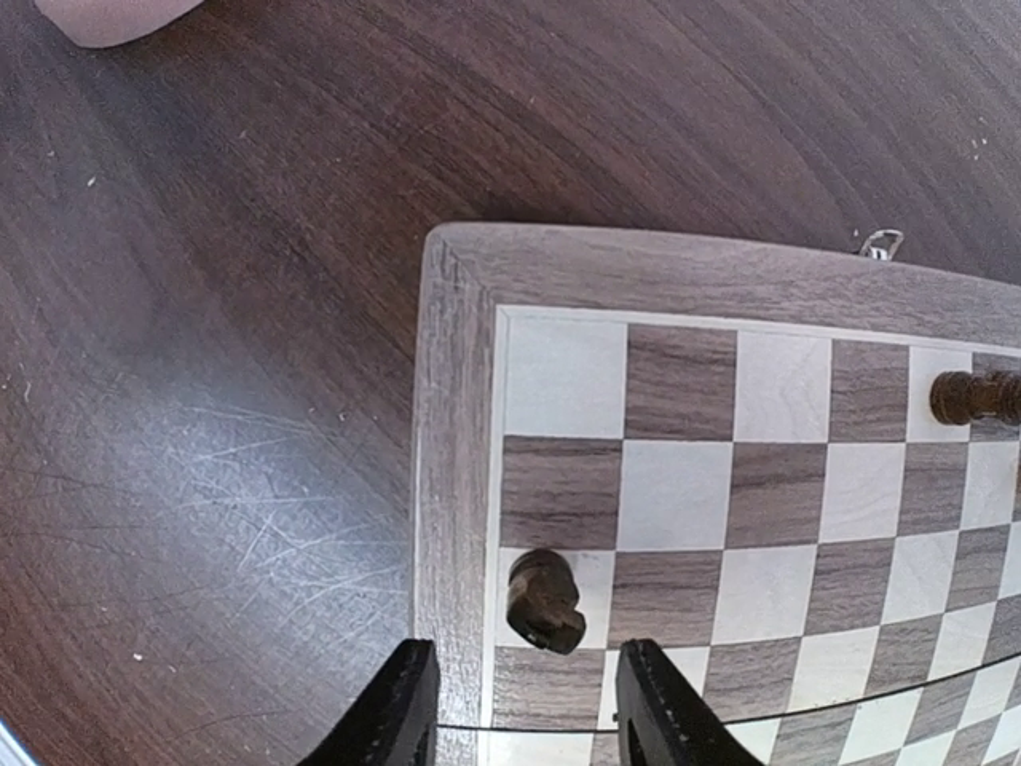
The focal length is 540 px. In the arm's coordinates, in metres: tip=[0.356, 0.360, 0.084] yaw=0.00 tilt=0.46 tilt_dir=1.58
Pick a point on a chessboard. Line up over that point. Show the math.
Chessboard: at (753, 493)
Where the gripper would land: (527, 653)
Error right in the image ≈ 0.062 m
Error up in the image ≈ 0.024 m
Image right, in the arm's axes = (cos(yaw), sin(yaw)) = (cos(0.00), sin(0.00)) = (1.000, 0.000)
Image up, in the arm's axes = (-sin(yaw), cos(yaw)) = (0.000, 1.000)
Move = error right × image right + error up × image up = 0.062 × (1.000, 0.000) + 0.024 × (0.000, 1.000) = (0.062, 0.024) m
Target = tip + move = (0.356, 0.360) + (0.062, 0.024) = (0.418, 0.384) m
Length of the move = √(0.062² + 0.024²) = 0.066 m
Lined up to begin with (within 0.02 m)? 0.066 ≥ 0.02, so no
